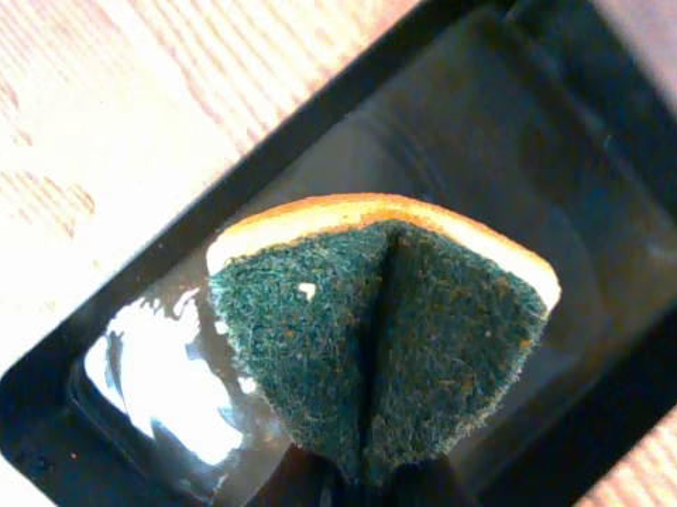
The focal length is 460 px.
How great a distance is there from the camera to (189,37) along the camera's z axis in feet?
0.656

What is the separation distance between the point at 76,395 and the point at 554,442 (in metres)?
0.214

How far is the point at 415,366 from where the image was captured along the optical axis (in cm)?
7.0

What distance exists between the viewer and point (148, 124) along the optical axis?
0.659 feet

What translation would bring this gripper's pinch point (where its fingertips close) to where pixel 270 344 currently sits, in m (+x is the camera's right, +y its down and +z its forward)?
(-0.015, -0.020, -0.025)

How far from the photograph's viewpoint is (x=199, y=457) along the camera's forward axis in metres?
0.208

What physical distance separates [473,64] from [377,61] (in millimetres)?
54

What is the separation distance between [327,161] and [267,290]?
143mm

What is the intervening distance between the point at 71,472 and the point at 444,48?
0.233 meters

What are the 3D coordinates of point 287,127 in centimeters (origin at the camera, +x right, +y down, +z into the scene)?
(-1.8, -4.6, 16.7)

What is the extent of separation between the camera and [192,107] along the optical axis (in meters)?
0.201

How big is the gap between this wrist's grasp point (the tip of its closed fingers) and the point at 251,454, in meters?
0.135

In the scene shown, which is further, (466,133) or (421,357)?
(466,133)

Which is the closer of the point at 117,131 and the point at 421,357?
the point at 421,357

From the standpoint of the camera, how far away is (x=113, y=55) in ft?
0.652

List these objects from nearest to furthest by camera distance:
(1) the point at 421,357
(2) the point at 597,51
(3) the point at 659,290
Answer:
(1) the point at 421,357 → (2) the point at 597,51 → (3) the point at 659,290

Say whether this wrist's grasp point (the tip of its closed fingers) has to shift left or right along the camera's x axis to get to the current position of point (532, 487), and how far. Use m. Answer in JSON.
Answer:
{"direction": "right", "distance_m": 0.080}

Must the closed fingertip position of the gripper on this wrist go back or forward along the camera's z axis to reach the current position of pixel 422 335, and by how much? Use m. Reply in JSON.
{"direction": "back", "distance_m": 0.026}

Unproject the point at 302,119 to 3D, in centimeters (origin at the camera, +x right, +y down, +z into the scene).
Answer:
(-1.3, -5.0, 17.0)

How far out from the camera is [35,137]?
0.653ft

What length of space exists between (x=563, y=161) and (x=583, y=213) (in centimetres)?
2.7

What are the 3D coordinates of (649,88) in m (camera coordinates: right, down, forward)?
(0.125, -0.066, 0.175)

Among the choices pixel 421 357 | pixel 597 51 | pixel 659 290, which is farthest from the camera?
pixel 659 290

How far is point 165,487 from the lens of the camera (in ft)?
0.680

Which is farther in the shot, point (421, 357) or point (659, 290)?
point (659, 290)

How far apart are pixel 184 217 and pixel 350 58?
10.3cm

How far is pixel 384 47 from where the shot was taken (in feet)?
0.565
